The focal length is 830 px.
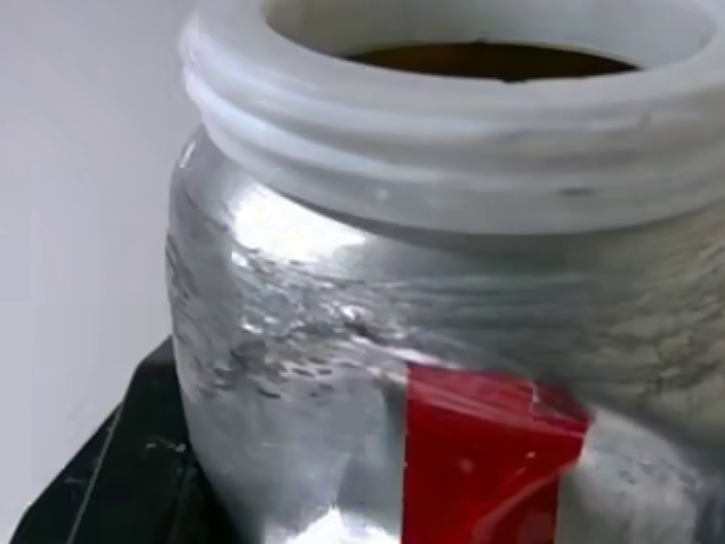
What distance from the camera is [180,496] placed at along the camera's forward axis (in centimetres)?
6.3

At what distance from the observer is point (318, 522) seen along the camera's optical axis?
61mm

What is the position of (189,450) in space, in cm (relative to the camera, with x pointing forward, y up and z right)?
(6.6, -1.4, -1.4)

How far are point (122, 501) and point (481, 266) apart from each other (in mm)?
33

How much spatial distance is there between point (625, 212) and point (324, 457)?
0.03 meters

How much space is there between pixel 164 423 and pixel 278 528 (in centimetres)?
1.4

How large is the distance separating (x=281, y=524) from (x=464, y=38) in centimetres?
4.2

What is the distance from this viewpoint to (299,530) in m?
0.06

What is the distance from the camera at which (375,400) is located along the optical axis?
5.5cm

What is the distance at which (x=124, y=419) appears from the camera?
0.227 feet

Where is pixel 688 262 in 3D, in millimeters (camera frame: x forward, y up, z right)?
(55, 1, 22)

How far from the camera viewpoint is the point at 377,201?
2.06 inches

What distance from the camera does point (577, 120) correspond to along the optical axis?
0.05 metres

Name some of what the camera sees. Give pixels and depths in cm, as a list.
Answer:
- uncapped jar [489, 396]: 5.4 cm

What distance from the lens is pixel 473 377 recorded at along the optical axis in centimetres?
5.4
